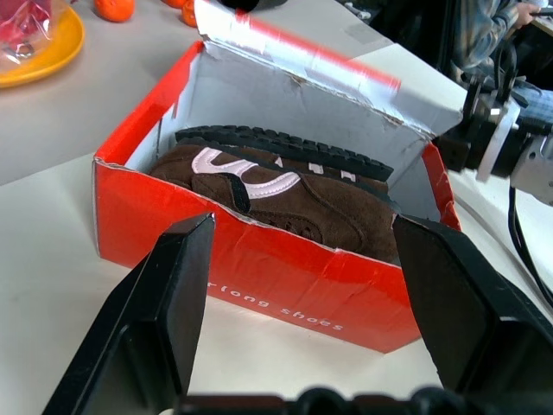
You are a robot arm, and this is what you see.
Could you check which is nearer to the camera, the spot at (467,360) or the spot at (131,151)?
the spot at (467,360)

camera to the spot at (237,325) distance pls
0.195 m

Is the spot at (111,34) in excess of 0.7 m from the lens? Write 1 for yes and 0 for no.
0

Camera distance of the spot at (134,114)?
0.173 m

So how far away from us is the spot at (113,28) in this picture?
0.360 m

